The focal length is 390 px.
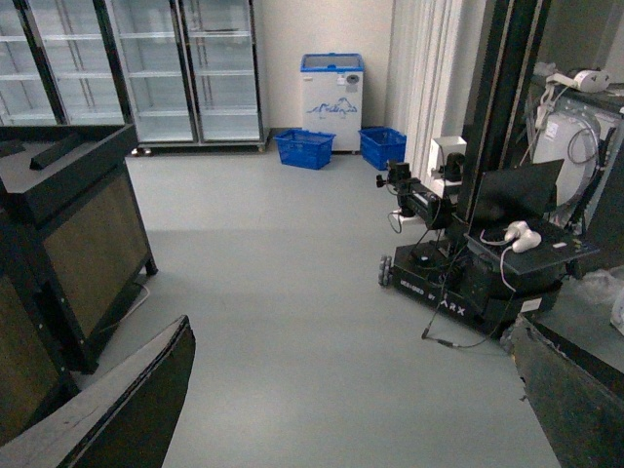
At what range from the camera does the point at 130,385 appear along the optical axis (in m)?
0.074

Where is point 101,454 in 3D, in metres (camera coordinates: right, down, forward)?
(-0.037, 0.038, 0.067)

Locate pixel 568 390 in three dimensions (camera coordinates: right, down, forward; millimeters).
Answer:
(53, 31, 79)

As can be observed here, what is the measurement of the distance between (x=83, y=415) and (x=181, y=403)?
0.096 ft

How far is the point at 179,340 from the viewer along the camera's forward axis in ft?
0.300

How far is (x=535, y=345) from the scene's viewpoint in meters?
0.089

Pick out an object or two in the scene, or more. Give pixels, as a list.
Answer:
- black cabinet (68, 235)

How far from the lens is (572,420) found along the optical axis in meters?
0.079

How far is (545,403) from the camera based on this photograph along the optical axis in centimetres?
8.7

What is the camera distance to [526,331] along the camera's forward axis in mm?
94

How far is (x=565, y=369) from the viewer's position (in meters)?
0.080

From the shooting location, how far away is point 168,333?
89 millimetres
